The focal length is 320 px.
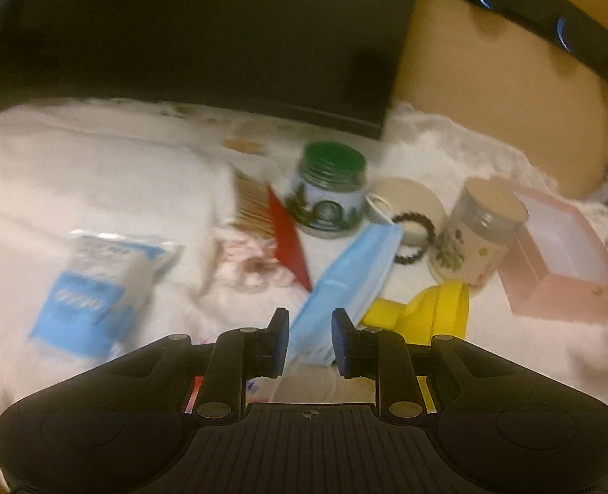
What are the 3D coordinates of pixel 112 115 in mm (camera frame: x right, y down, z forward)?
(-266, -179, 364)

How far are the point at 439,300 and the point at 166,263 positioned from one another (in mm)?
204

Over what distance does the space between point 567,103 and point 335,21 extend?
1.370 ft

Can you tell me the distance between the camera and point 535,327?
28.2 cm

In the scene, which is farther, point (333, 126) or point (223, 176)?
point (333, 126)

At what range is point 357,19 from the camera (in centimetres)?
27.4

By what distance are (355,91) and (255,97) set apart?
0.114 m

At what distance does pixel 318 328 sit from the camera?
23.1 cm

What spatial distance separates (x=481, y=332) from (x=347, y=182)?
193mm

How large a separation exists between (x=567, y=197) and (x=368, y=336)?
24.26 inches

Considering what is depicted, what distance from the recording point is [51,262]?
0.230 metres

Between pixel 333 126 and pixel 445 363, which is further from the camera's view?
pixel 333 126

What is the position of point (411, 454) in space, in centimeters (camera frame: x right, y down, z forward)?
(1.9, 3.8, 4.7)

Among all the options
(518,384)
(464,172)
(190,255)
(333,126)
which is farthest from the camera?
(464,172)

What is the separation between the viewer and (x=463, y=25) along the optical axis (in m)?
0.346

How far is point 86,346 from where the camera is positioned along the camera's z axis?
0.561 ft

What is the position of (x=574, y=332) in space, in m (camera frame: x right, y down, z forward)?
(0.328, 0.107, 0.282)

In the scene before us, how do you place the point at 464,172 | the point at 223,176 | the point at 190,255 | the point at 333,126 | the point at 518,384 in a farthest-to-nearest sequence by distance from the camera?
the point at 464,172 → the point at 333,126 → the point at 223,176 → the point at 190,255 → the point at 518,384

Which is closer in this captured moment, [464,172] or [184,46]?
[184,46]

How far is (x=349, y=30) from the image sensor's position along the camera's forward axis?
28.2 cm

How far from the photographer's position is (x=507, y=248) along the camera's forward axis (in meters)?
0.261

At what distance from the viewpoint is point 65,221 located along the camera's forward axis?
9.87 inches

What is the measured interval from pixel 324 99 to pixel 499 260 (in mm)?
251
